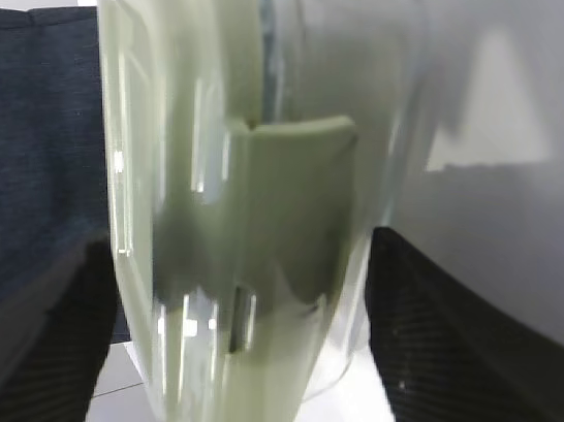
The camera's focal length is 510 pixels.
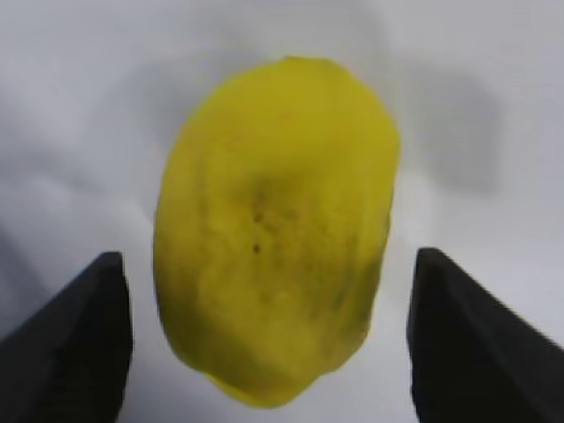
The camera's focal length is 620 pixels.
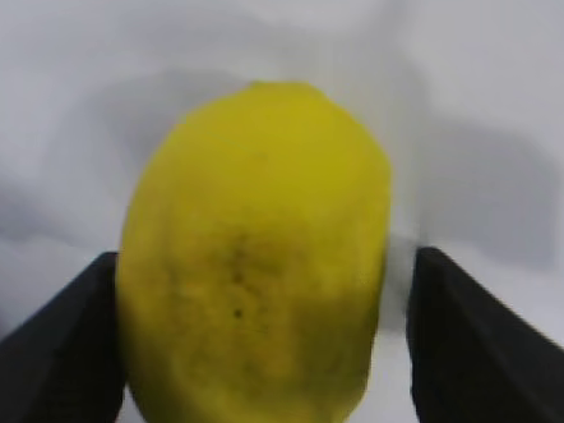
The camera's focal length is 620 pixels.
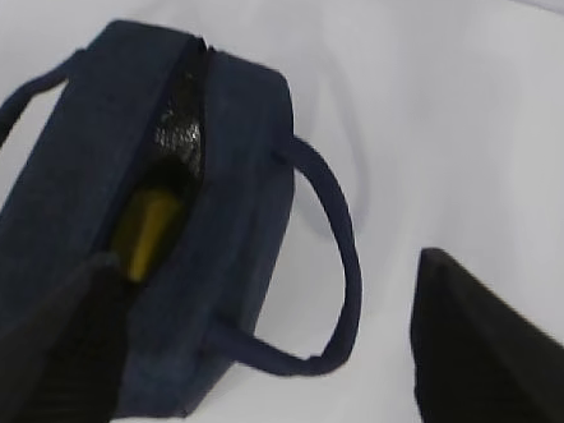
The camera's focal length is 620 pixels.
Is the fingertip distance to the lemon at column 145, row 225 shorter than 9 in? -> no
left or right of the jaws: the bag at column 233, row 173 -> Going by the photo, left.
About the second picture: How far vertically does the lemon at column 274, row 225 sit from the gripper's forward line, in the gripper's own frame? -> Move 1 in up.
